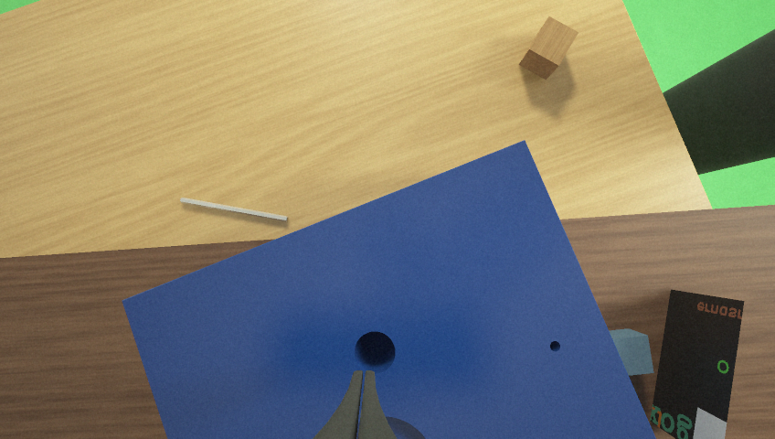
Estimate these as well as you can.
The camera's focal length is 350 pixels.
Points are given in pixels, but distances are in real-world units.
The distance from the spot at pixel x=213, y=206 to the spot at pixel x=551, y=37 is 0.253 m.
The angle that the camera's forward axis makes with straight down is 4°.
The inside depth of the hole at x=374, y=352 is 0.028 m.
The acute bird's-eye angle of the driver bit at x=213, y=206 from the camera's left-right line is 10°.
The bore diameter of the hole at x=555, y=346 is 0.005 m.
